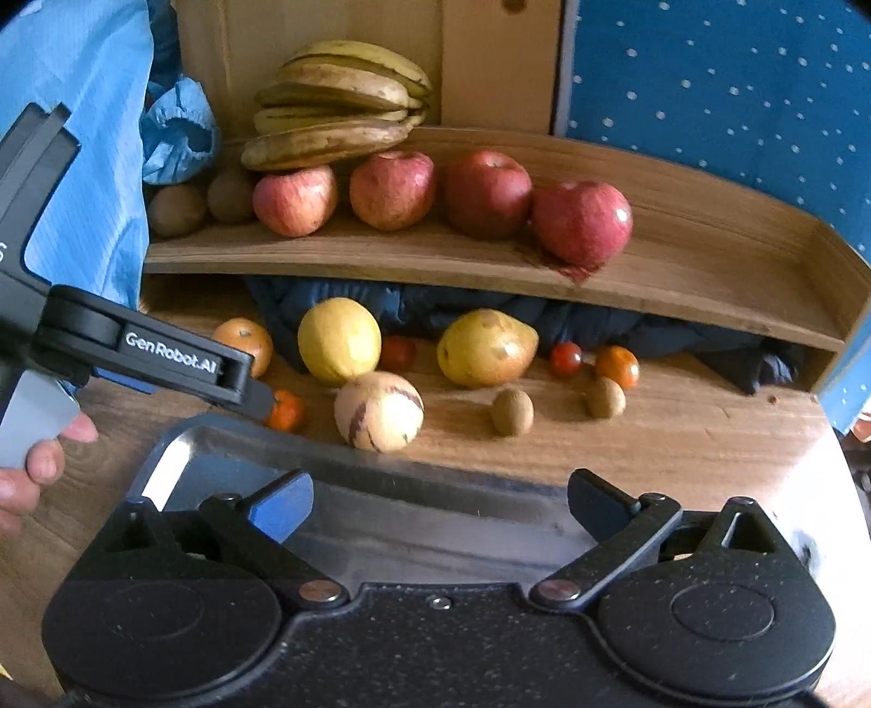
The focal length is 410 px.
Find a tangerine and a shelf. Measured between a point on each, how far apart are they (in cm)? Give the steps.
Tangerine: pixel (288, 409), depth ≈ 23.8 cm
Shelf: pixel (680, 255), depth ≈ 28.6 cm
Offset in the image plane ≈ 31.6 cm
Depth offset = 28.6 - 23.8 = 4.8 cm
Distance = √(offset in the image plane² + depth offset²) = √(31.6² + 4.8²) = 32.0 cm
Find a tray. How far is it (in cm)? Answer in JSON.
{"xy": [180, 452], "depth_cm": 22.3}
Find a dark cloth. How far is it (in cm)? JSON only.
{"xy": [435, 304], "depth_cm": 28.9}
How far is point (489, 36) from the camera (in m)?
0.229
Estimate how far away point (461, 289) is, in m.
0.272
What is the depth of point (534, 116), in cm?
27.2
